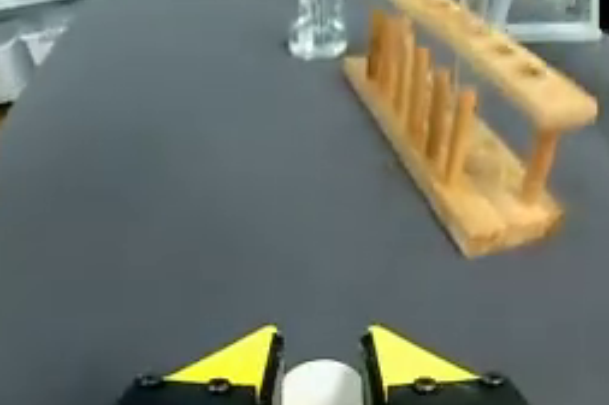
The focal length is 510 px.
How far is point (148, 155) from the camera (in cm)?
34.7
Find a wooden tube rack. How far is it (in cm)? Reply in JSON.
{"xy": [489, 198], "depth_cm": 28.4}
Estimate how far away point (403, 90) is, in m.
0.360
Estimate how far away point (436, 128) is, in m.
0.307
